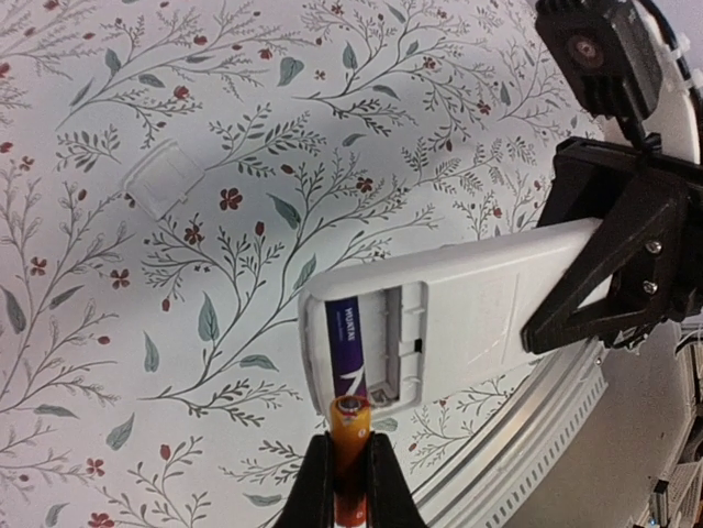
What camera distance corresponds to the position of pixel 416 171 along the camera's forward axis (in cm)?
31.3

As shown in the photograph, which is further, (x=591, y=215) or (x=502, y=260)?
(x=591, y=215)

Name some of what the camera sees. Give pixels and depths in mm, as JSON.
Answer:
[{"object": "orange battery", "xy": [349, 435], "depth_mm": 84}, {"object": "remote", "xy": [472, 292], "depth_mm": 107}, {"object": "dark battery", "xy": [350, 350], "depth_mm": 103}, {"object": "floral tabletop", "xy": [110, 330], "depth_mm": 207}, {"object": "small pale square panel", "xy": [165, 179], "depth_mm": 232}]

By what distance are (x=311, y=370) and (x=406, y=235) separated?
0.685 feet

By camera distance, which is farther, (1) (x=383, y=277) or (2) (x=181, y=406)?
(2) (x=181, y=406)

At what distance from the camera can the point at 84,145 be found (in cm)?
21.1

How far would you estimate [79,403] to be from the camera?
19.1 centimetres

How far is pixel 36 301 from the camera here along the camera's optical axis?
0.616 ft

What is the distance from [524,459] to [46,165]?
1.631 ft

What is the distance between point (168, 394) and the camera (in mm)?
216

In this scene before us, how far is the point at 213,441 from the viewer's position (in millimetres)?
223

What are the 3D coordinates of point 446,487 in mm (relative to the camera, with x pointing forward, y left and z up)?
(285, -88, -206)

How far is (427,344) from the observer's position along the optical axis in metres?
0.109

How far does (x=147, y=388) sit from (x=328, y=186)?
19.4 cm

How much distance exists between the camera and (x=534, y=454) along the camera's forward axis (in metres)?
0.329

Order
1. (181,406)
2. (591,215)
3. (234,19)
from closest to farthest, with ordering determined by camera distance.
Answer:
(591,215) < (181,406) < (234,19)

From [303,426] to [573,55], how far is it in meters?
0.265

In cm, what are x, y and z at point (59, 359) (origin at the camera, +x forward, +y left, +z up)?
(19.0, 19.0, -6.6)
